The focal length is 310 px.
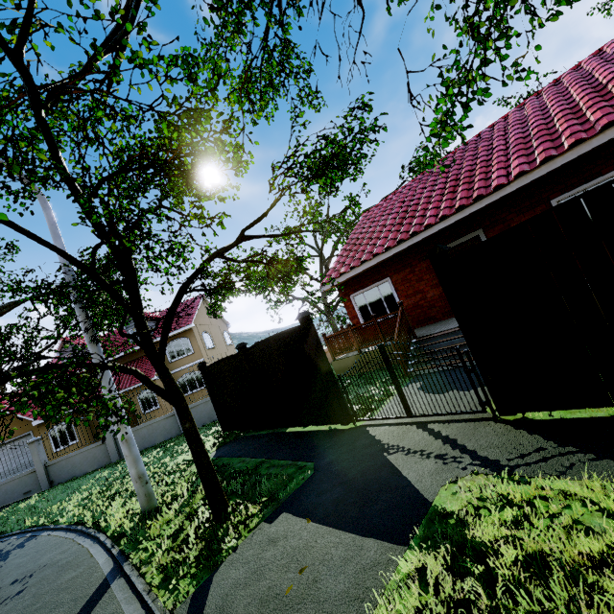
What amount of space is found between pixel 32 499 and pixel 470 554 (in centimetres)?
1759

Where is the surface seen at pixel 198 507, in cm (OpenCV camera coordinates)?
(-197, 364, 557)

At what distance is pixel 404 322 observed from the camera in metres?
8.97

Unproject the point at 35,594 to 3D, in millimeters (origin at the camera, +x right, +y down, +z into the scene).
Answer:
(-4599, 4859, 5191)

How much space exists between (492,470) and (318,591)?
2.23 meters

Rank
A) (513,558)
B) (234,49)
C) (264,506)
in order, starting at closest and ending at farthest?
(513,558) → (264,506) → (234,49)

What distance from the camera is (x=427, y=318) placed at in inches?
421

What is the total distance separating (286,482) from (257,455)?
87.1 inches

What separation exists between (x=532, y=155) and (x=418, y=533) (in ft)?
29.8

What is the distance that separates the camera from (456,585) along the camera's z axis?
7.86 ft

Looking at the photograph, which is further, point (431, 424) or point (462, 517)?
point (431, 424)

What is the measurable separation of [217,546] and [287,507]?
107 cm

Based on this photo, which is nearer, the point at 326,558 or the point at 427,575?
the point at 427,575

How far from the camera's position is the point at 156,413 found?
2316 cm

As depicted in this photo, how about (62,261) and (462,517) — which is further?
(62,261)

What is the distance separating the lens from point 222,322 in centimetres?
3428

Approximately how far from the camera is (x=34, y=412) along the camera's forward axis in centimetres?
264

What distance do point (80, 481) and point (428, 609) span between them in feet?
52.5

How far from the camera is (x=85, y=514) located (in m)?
8.24

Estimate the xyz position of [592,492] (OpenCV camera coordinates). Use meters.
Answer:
(2.50, 1.63, 2.69)

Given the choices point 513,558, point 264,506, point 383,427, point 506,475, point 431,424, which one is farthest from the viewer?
point 383,427

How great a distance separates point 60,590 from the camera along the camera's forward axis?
4977 mm

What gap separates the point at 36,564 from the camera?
643 centimetres
